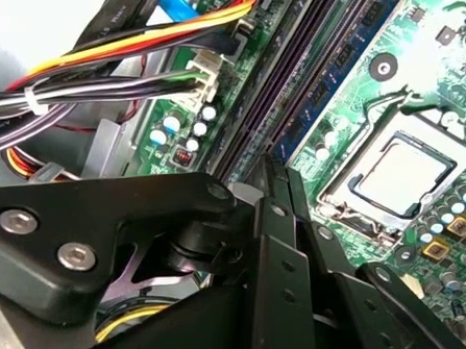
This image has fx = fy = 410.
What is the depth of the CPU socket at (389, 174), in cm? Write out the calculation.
Actual size ≈ 6.6 cm
Endpoints: (342, 222), (439, 125)
Size in the image = √((439 - 342)² + (222 - 125)²) = 137 px
Distance = focal length · actual size / size in the image = 410 · 6.6 / 137 = 19.8 cm
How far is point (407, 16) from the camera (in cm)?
16.3
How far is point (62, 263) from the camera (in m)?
0.072
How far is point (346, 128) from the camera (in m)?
0.191
